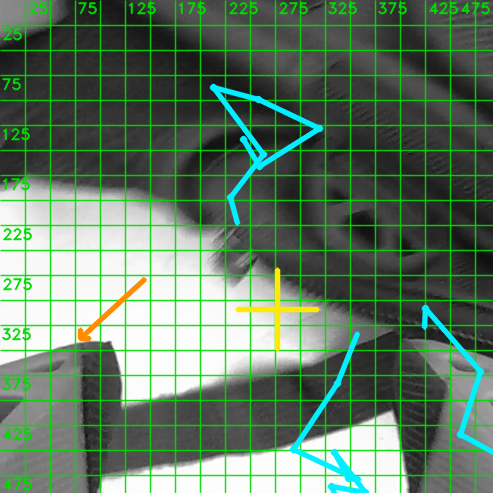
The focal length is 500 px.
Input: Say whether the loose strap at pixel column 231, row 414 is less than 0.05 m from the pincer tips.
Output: No
